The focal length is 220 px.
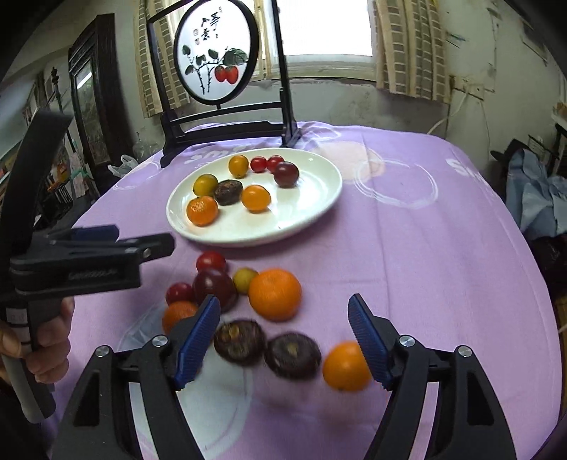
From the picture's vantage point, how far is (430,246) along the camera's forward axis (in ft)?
0.711

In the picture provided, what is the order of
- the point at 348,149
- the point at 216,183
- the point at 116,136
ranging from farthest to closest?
the point at 116,136, the point at 348,149, the point at 216,183

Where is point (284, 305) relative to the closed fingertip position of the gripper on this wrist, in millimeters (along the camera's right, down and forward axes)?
(-1, 15, 39)

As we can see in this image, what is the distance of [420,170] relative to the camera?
33.1 cm

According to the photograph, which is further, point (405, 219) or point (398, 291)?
point (405, 219)

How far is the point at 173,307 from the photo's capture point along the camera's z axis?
165 millimetres

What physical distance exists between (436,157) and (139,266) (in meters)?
0.523

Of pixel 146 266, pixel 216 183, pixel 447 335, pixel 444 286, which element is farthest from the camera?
pixel 216 183

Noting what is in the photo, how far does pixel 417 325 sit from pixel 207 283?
19.1 cm

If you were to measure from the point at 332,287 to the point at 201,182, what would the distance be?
245mm

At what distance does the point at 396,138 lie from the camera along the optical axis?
436mm

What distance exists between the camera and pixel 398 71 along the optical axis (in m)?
0.537

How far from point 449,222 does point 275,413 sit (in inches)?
11.83

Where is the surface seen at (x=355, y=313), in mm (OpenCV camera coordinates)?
(37, 37, 104)

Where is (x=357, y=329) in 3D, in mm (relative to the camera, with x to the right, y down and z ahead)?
(37, 46, 101)

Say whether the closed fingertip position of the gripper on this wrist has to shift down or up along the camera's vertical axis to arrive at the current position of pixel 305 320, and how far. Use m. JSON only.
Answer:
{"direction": "down", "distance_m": 0.034}

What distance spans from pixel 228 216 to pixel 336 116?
931mm

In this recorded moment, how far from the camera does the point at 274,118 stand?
1.019 meters

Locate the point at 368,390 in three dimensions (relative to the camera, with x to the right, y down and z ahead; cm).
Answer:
(6.4, 11.5, 13.0)

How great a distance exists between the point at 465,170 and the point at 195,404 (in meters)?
0.566

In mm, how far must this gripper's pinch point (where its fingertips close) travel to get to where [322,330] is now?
69

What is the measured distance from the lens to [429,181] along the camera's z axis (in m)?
0.304

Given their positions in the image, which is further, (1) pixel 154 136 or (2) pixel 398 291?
(1) pixel 154 136

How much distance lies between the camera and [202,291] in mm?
179

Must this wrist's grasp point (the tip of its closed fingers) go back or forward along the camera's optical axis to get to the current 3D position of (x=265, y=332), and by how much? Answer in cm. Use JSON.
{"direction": "forward", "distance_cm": 4.9}

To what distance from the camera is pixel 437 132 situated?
771 mm

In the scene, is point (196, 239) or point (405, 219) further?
point (405, 219)
